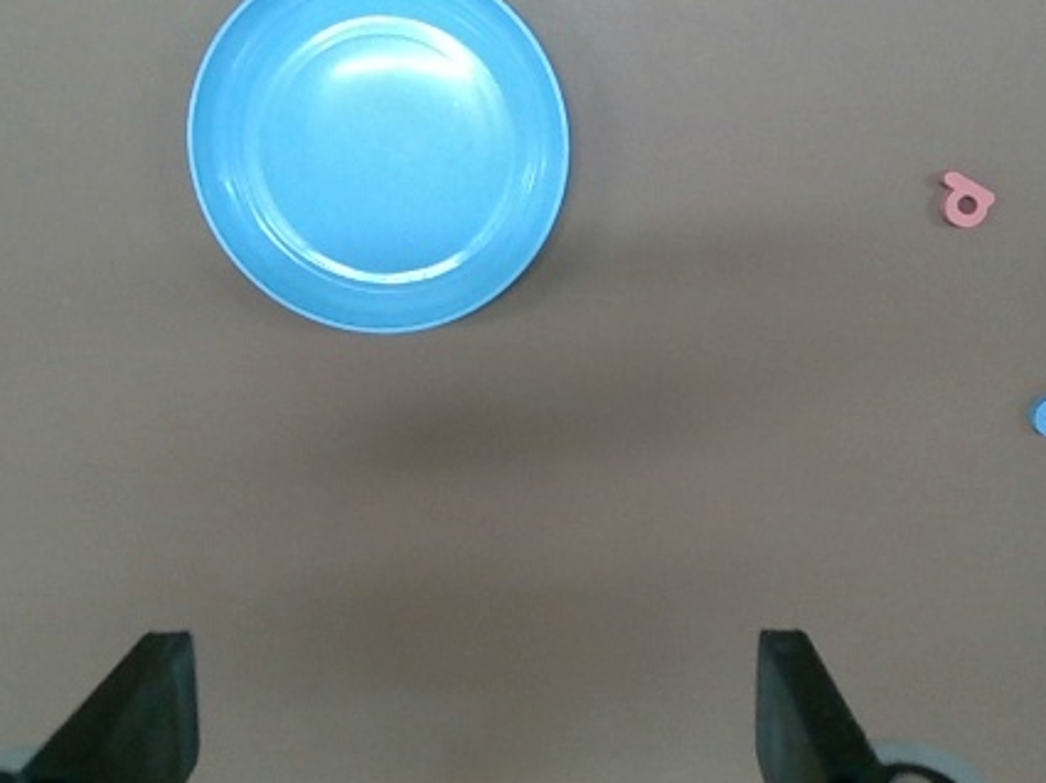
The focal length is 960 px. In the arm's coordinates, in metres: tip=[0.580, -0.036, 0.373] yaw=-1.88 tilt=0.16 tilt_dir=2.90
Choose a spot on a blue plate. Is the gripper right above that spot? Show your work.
Blue plate: pixel (375, 121)
Going straight down, the gripper lands at: (512, 241)
Error right in the image ≈ -0.072 m
Error up in the image ≈ 0.064 m
Image right, in the arm's axes = (cos(yaw), sin(yaw)) = (cos(-1.88), sin(-1.88)) = (-0.304, -0.953)
Image up, in the arm's axes = (-sin(yaw), cos(yaw)) = (0.953, -0.304)
Move = error right · image right + error up · image up = -0.072 · (-0.304, -0.953) + 0.064 · (0.953, -0.304) = (0.083, 0.049) m
New position = tip + move = (0.580, -0.036) + (0.083, 0.049) = (0.663, 0.013) m
Length of the move = √(0.083² + 0.049²) = 0.096 m
Lined up (within 0.02 m)? 0.096 ≥ 0.02, so no
